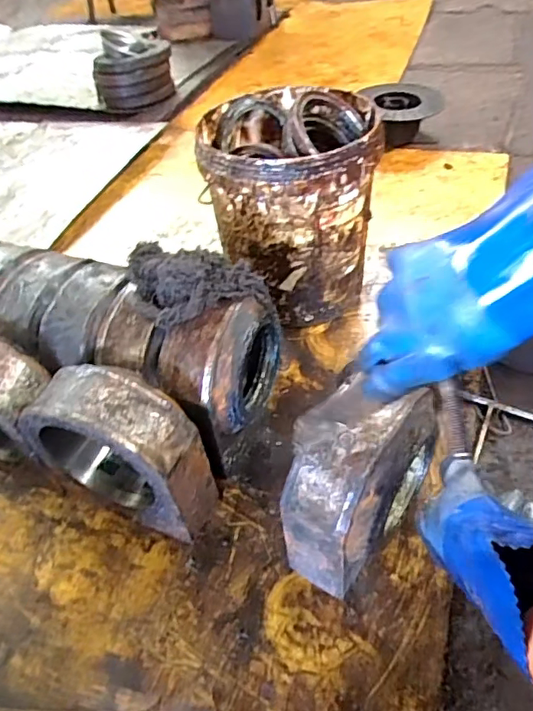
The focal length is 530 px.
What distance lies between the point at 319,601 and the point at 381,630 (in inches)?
3.23

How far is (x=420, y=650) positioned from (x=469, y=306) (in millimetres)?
491

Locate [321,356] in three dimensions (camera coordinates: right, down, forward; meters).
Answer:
(0.101, 0.002, 0.975)

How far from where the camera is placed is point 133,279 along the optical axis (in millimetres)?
735

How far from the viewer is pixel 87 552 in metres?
0.743

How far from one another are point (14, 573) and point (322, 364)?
1.909 feet

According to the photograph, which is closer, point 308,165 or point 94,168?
point 308,165

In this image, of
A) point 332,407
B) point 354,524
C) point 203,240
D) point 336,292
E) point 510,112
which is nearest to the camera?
point 332,407

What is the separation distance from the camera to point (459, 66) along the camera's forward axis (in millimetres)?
2263

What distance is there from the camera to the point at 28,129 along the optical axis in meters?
1.736

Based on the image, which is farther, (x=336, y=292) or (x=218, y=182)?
(x=336, y=292)

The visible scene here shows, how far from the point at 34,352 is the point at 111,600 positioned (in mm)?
358

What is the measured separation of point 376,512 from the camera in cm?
54.9

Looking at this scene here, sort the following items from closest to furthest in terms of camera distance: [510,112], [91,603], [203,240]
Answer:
[91,603] < [203,240] < [510,112]

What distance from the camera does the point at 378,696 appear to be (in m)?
0.599

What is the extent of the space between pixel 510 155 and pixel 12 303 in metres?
1.419

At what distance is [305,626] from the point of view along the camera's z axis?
657 millimetres

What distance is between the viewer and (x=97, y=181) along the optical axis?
4.989 ft

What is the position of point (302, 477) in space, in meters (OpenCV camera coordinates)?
(0.038, 0.130, 0.562)

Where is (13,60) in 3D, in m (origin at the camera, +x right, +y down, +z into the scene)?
(-1.099, -1.282, 2.296)

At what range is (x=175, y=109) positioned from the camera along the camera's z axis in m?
1.850

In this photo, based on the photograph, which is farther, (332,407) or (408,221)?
(408,221)

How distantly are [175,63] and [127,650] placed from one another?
2.190m
